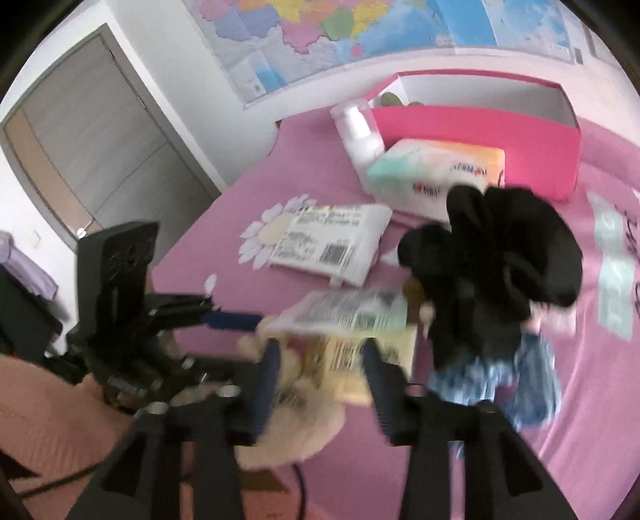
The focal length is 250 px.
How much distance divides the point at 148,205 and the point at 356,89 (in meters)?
1.24

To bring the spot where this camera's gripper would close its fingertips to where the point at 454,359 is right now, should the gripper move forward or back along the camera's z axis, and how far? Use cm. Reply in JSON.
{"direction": "back", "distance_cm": 2.7}

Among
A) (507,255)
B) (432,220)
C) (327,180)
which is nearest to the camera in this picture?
(507,255)

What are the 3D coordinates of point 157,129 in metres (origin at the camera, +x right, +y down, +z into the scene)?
(-0.921, -0.850, 0.953)

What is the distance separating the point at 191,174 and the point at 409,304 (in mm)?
1480

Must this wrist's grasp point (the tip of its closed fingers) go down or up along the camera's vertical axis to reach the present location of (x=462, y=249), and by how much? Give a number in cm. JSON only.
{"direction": "up", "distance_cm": 5.4}

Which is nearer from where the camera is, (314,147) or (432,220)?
(432,220)

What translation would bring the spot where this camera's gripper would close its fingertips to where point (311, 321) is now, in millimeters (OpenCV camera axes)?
(-8, -11, 30)

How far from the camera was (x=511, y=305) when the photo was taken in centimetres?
8.3

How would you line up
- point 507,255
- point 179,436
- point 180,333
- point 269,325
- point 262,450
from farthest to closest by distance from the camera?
point 180,333 → point 269,325 → point 262,450 → point 507,255 → point 179,436

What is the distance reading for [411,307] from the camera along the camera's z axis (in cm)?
14.8

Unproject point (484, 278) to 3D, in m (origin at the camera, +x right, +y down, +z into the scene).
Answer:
(0.076, -0.001, 0.097)

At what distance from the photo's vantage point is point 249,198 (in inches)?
16.94

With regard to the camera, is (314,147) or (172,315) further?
(314,147)

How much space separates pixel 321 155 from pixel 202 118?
0.92m

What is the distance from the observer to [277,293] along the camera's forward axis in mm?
244

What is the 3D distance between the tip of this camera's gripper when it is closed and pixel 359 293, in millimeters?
67

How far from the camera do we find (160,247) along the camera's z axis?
122.3cm

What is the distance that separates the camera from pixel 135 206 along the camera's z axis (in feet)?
3.39

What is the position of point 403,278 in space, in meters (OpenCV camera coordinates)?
(0.067, -0.002, 0.193)

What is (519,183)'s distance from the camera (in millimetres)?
185

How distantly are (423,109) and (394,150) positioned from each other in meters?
0.06

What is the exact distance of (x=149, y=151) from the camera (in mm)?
977

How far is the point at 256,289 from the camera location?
26.2 centimetres

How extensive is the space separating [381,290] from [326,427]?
4.28 inches

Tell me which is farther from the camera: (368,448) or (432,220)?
(432,220)

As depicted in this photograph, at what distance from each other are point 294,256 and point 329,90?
47.1cm
